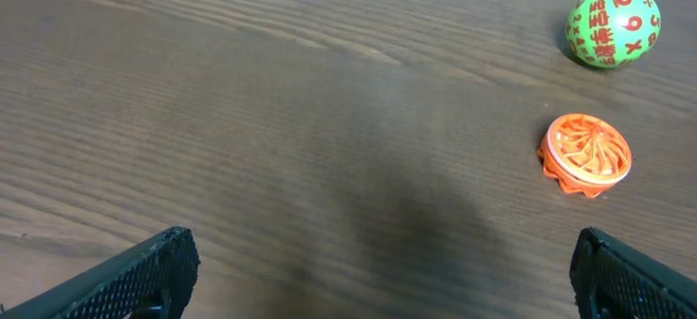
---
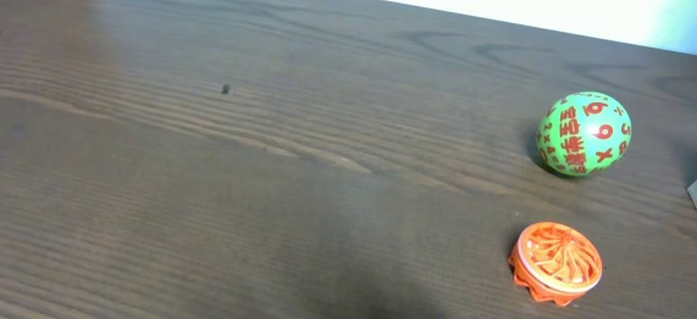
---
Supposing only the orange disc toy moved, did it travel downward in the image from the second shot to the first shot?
no
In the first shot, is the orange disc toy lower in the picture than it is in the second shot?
no
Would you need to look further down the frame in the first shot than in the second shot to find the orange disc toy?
no
